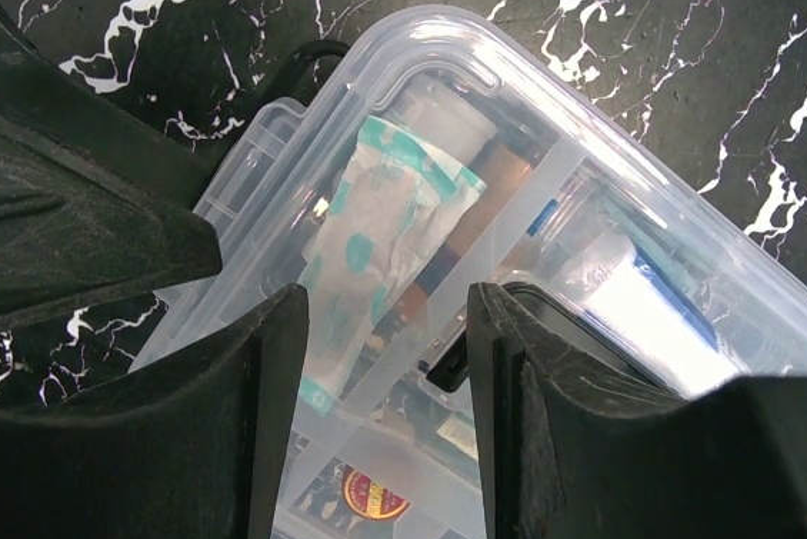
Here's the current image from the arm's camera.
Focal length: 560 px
1. What is the fingertip distance to the red round label at <373, 502>?
approximately 76 millimeters
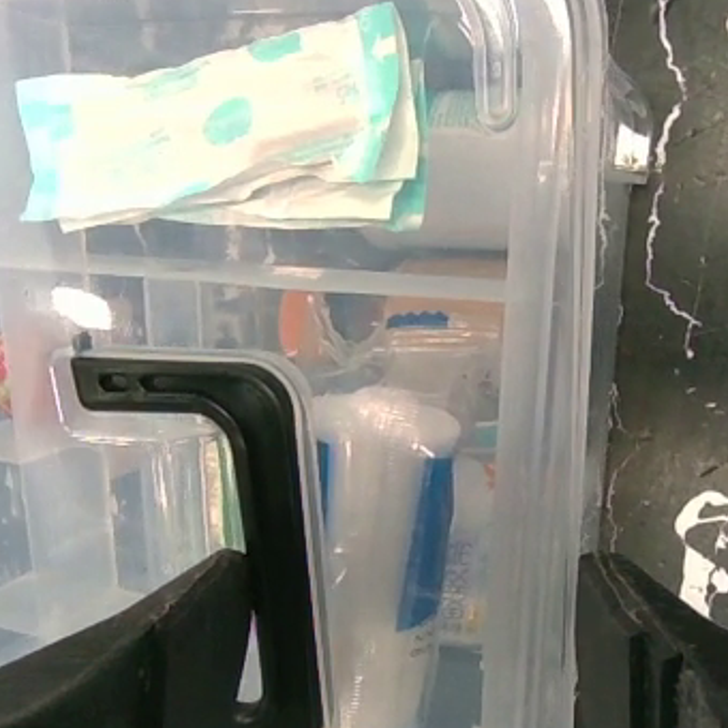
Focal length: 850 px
2. What is the fingertip distance to the medicine kit at <313, 185>?
approximately 76 millimeters
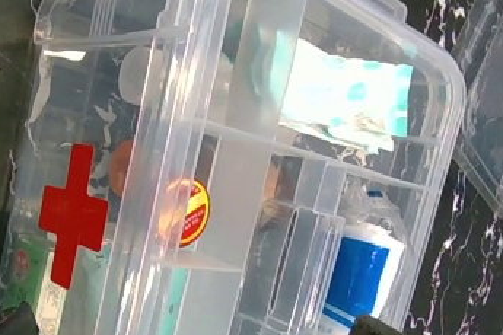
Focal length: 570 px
3. What is the fingertip distance to the red cross at <75, 214>?
approximately 91 millimeters
